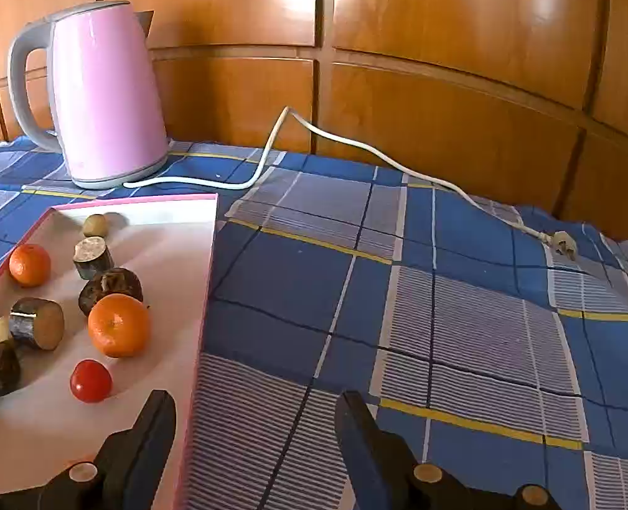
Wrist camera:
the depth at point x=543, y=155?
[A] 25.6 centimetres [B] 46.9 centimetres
B

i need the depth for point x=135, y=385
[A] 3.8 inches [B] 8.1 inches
B

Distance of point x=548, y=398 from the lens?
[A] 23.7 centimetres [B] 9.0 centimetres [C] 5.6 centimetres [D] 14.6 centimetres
A

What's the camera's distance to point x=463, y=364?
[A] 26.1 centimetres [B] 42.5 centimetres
A

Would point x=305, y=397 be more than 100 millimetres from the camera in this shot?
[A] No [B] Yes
B

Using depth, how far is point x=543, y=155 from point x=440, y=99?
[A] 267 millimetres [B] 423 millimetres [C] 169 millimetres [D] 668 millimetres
C

